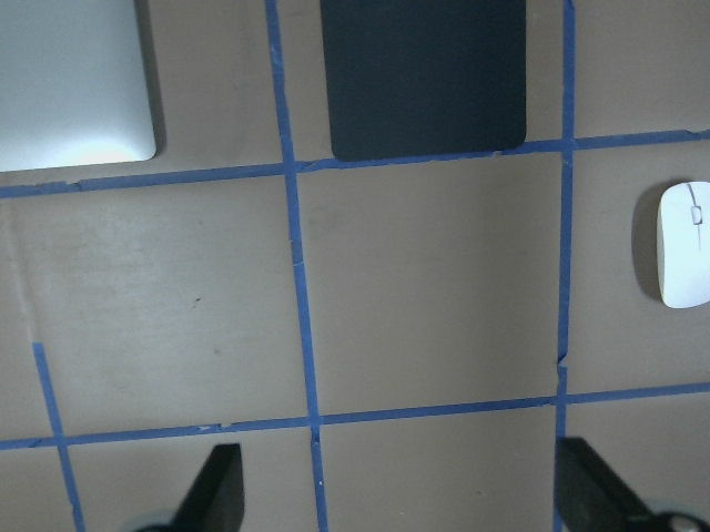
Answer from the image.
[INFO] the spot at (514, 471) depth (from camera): 0.51 m.
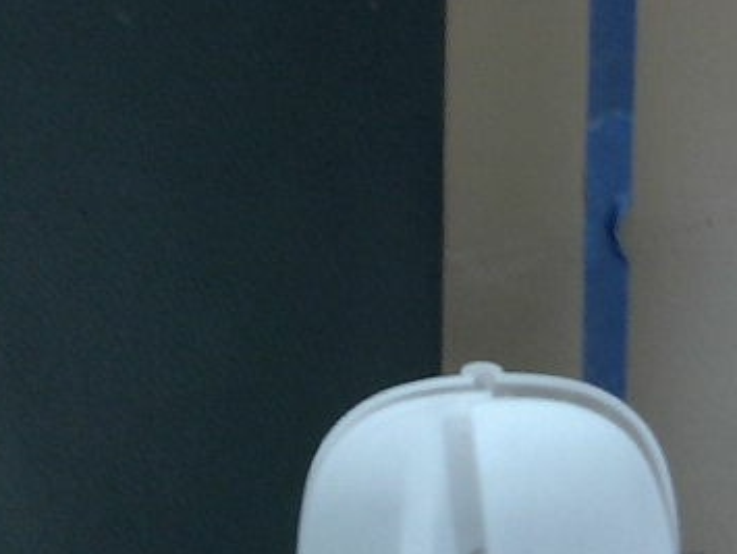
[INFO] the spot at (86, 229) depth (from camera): 0.20 m.
